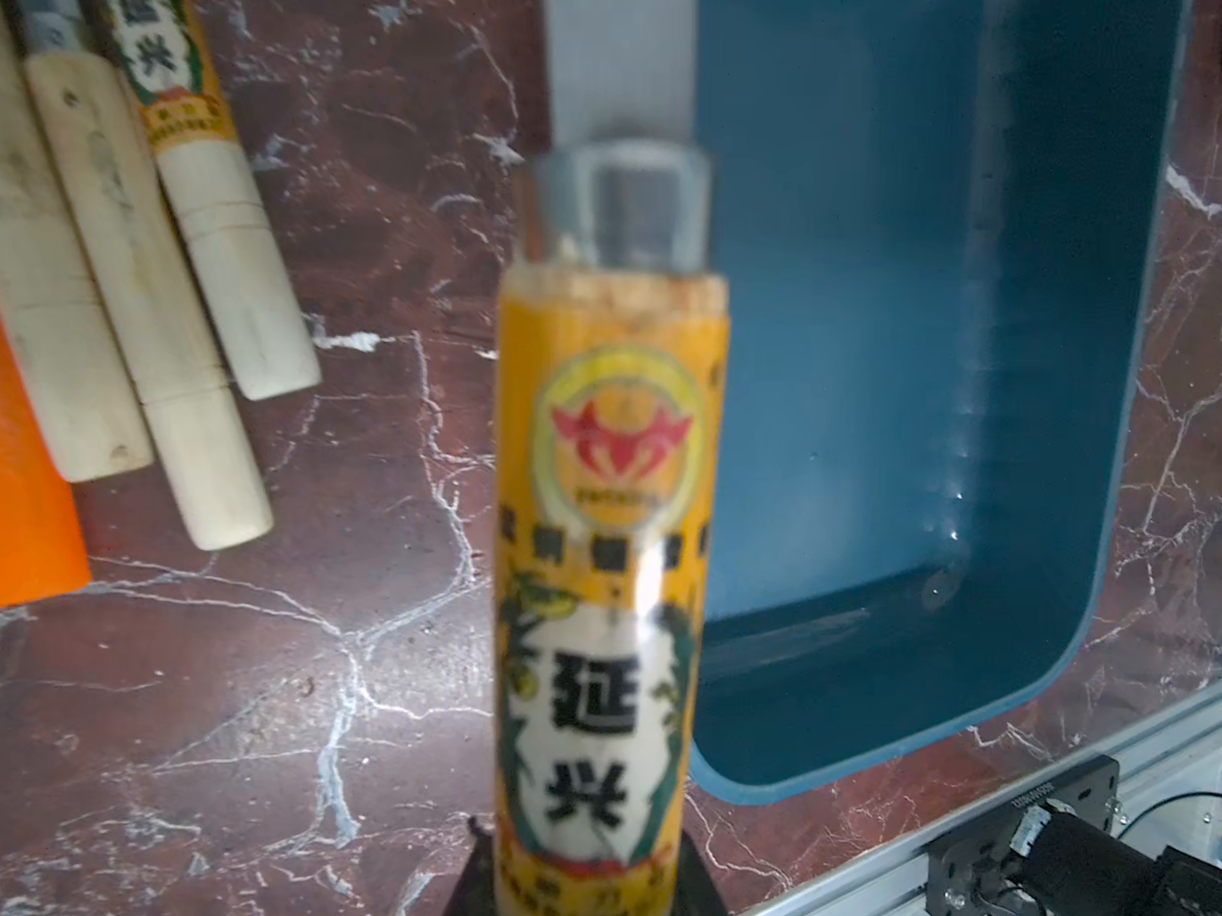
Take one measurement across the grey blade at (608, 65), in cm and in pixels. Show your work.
Physical span ≈ 1.1 cm
Opposite edges: (548, 65), (695, 65)
Apparent span = 695 − 548 = 147 px
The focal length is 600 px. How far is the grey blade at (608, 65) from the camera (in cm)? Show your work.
Distance from the camera = focal length × physical span / apparent span = 600 × 1.1 / 147 = 4.5 cm
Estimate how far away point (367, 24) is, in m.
0.194
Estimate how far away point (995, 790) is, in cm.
42.5
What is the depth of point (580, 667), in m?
0.054
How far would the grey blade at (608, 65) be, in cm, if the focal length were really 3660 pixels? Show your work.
Distance from the camera = focal length × physical span / apparent span = 3660 × 1.1 / 147 = 27.4 cm
